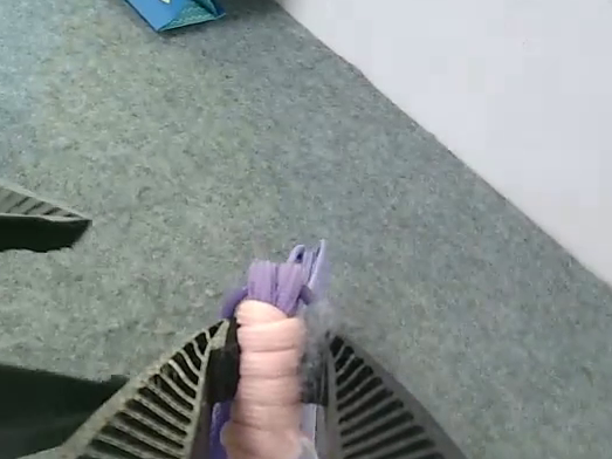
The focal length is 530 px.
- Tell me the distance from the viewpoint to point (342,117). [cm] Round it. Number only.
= 52
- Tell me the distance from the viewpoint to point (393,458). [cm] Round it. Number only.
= 8
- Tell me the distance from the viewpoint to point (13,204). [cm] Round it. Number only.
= 16
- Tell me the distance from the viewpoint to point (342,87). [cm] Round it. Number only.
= 54
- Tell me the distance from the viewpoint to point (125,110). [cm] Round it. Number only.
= 45
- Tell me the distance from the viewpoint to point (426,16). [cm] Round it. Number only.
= 48
